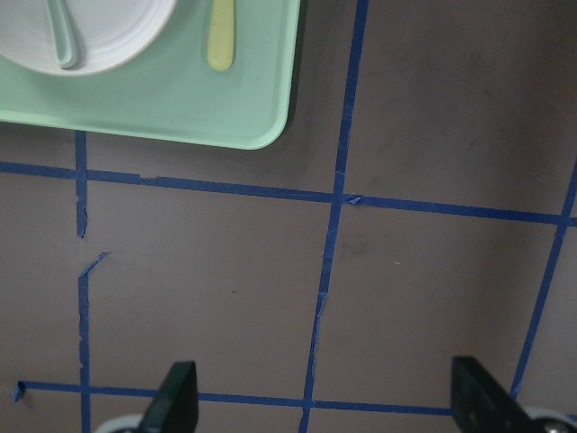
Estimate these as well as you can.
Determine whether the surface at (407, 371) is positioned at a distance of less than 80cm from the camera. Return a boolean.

True

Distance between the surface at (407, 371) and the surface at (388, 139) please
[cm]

26

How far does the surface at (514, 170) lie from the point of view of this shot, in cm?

41

